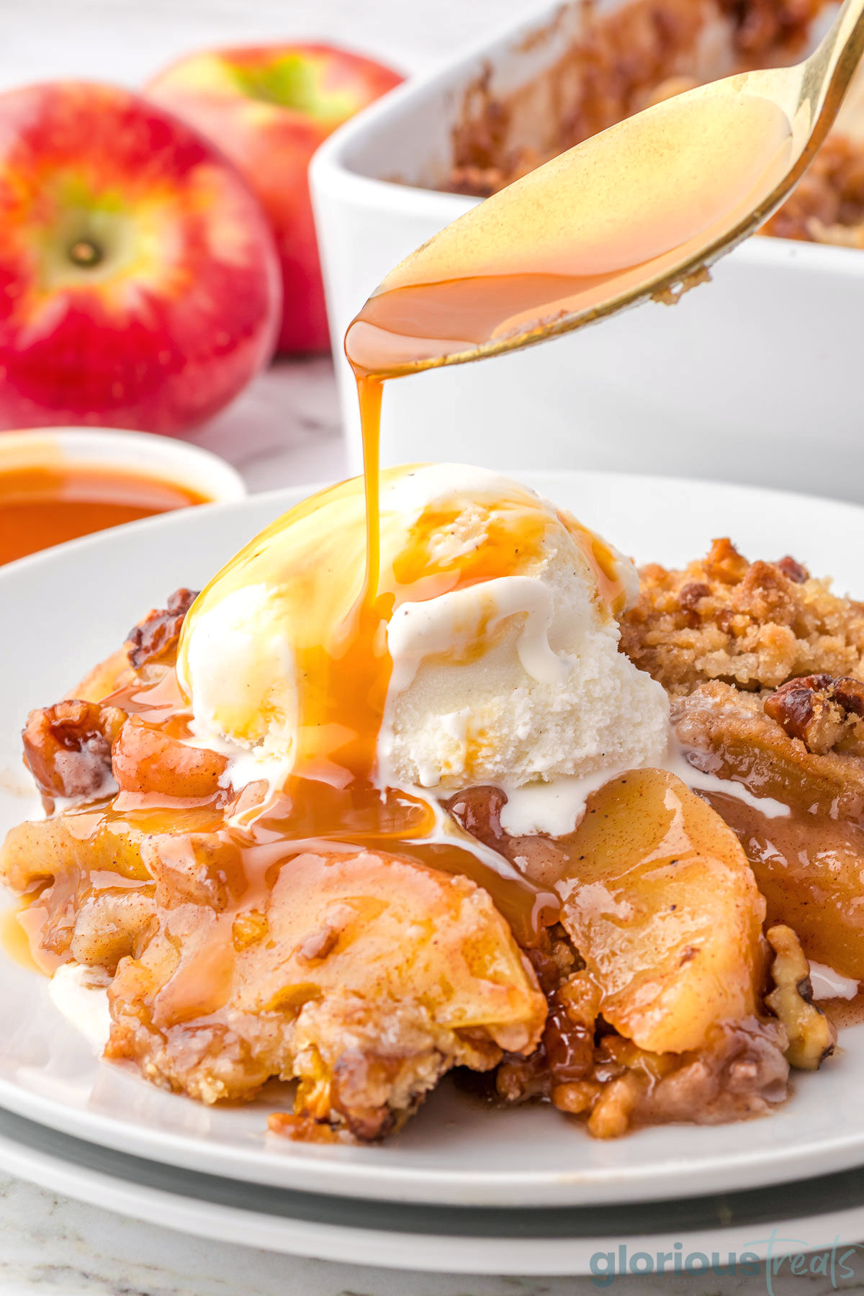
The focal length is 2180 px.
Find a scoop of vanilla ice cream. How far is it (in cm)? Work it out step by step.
Pixel: (446, 635)
Endpoints: (189, 615), (659, 686)
Span in pixels = sqrt((659 - 189)^2 + (686 - 615)^2) = 475 px
True span: about 5.8 cm
Depth = focal length * true span / span in pixels = 2180 * 5.8 / 475 = 26.6 cm
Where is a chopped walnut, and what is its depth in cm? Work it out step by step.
Pixel: (797, 1002)
Endpoints: (777, 924), (815, 1069)
Span in pixels = sqrt((815 - 777)^2 + (1069 - 924)^2) = 150 px
True span: about 1.7 cm
Depth = focal length * true span / span in pixels = 2180 * 1.7 / 150 = 24.7 cm
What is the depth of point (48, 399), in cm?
43.2
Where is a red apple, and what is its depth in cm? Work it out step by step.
Pixel: (277, 145)
Endpoints: (259, 47), (316, 350)
Span in pixels = sqrt((316 - 259)^2 + (350 - 47)^2) = 308 px
True span: about 7.3 cm
Depth = focal length * true span / span in pixels = 2180 * 7.3 / 308 = 51.7 cm
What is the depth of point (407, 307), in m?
0.262
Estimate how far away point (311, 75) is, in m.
0.532
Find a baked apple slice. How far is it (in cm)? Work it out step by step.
Pixel: (325, 983)
Endpoints: (111, 986), (539, 991)
Span in pixels = sqrt((539 - 111)^2 + (991 - 986)^2) = 428 px
True span: about 4.7 cm
Depth = focal length * true span / span in pixels = 2180 * 4.7 / 428 = 23.9 cm
